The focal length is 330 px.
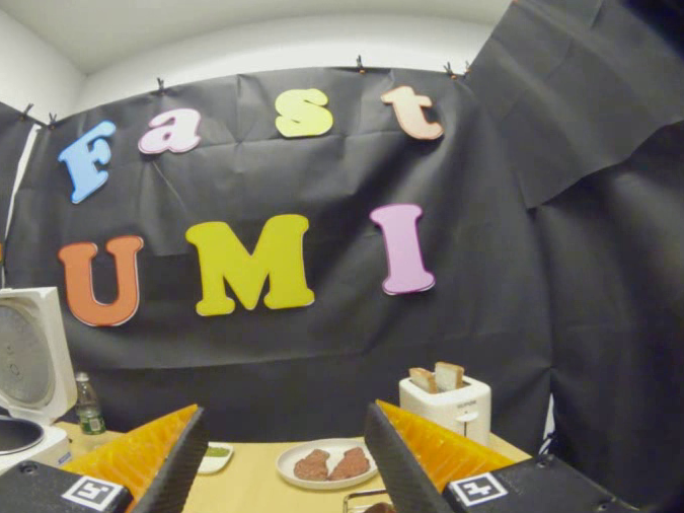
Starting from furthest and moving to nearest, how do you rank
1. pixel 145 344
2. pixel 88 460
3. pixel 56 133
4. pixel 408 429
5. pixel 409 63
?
pixel 409 63, pixel 56 133, pixel 145 344, pixel 408 429, pixel 88 460

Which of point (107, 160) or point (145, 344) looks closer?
point (145, 344)

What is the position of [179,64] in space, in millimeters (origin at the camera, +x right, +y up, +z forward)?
(-882, 1366, 1460)

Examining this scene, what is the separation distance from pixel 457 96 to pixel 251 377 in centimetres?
141.0

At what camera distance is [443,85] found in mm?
1173

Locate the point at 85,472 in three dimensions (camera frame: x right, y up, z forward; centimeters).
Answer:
(-7.5, -7.6, 5.3)

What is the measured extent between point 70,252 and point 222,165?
61.8 cm

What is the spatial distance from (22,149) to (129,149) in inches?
22.24

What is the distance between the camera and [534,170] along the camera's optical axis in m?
0.936

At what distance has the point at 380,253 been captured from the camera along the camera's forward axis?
1004 millimetres

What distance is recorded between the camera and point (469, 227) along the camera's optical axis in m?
1.038

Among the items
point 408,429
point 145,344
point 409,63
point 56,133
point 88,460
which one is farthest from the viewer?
point 409,63

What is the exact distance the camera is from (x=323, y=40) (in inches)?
57.77

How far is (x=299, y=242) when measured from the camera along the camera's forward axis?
95.5 centimetres

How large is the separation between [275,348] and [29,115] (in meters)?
1.554

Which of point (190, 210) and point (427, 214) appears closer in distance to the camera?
point (190, 210)

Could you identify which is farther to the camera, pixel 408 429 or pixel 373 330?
pixel 373 330

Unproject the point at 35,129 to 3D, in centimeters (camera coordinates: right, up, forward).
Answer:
(-129.9, 71.9, 84.5)

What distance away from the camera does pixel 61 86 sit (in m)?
1.271

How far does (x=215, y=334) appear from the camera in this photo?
856 mm

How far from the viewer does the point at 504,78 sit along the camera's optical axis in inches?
36.72

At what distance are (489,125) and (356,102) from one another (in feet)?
1.771

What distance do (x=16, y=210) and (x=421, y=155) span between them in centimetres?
154.4
